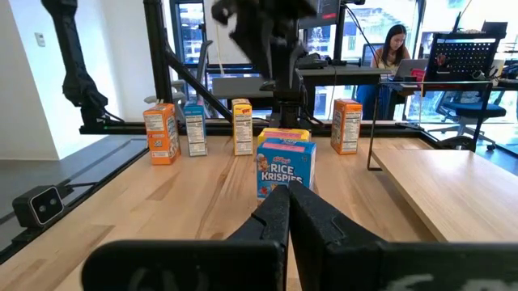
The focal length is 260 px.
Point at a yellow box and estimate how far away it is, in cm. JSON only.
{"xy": [294, 134], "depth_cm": 39.2}
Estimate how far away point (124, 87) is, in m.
3.66
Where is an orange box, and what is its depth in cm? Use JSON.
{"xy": [159, 115], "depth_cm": 54.5}
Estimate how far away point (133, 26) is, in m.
3.38
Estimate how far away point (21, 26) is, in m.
2.44
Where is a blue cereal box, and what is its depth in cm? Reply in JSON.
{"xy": [285, 156], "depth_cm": 33.9}
